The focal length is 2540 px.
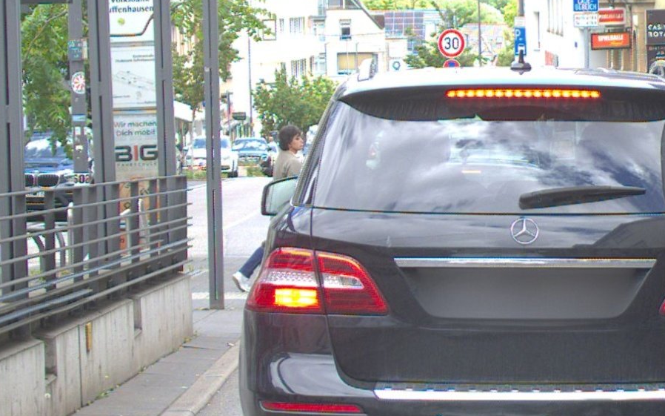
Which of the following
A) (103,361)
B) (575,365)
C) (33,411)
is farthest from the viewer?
(103,361)

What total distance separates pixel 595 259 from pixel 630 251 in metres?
0.12

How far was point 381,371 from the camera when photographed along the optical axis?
8.06m

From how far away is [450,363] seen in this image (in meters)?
8.02

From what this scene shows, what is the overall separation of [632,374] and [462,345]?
59 cm

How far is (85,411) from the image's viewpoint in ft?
42.7

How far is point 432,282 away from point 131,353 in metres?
6.81

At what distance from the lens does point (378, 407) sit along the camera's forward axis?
26.0ft

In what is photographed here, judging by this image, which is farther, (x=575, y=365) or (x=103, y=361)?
(x=103, y=361)

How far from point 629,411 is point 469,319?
0.60 metres

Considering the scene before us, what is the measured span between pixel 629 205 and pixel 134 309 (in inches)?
275

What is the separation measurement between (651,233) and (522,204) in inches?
16.7

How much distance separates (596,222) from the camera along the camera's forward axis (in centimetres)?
810

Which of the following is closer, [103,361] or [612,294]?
[612,294]

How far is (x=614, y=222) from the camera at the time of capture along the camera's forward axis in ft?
26.6

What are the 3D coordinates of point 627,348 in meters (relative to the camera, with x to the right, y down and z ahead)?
(0.93, 0.44, 8.00)

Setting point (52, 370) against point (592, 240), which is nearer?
point (592, 240)

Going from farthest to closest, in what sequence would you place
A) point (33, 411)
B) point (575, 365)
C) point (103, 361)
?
point (103, 361), point (33, 411), point (575, 365)

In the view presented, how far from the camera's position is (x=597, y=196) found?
8096mm

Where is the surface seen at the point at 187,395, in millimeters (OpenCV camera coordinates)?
(-820, 1056, 14484)

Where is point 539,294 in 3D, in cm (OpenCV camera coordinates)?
(66, 27, 806)

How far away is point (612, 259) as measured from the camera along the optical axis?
8.03m

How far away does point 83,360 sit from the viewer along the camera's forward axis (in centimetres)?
1303
